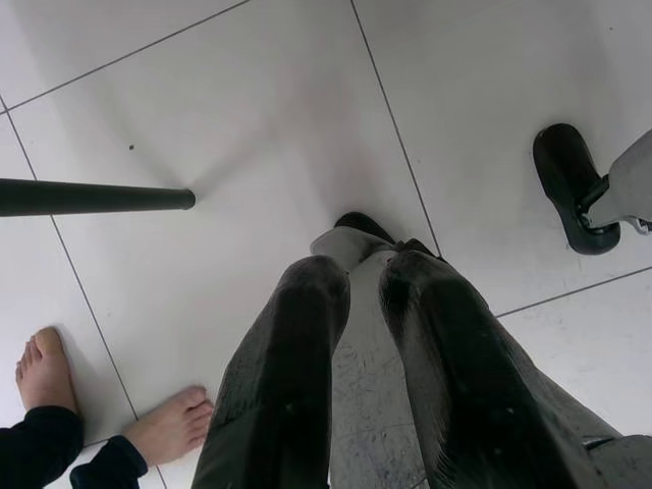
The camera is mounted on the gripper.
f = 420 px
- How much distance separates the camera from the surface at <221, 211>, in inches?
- about 25.2 inches
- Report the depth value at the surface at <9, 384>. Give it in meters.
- about 0.718 meters
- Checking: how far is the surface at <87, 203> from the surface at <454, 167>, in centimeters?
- about 46.8 centimeters
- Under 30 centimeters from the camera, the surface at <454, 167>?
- no
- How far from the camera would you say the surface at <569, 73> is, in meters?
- about 0.573 meters
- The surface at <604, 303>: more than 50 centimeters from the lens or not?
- yes
